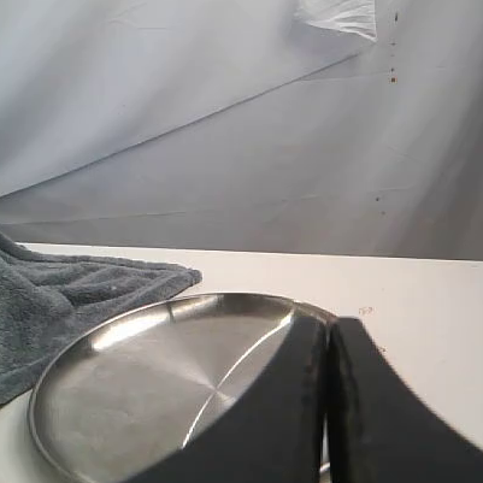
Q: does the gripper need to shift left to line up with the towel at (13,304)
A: yes
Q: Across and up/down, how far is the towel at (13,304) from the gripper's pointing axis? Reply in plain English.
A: In the tool frame, pointing the fingers straight at the towel at (13,304) calls for a shift of 0.243 m left and 0.152 m down.
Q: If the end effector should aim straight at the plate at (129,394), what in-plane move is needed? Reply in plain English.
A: The planar move that aligns the end effector with the plate at (129,394) is 0.145 m left and 0.208 m down.
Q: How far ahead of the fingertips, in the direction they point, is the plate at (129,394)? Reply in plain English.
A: Along the gripper's pointing direction, the plate at (129,394) lies ahead of the fingertips by 0.286 m.
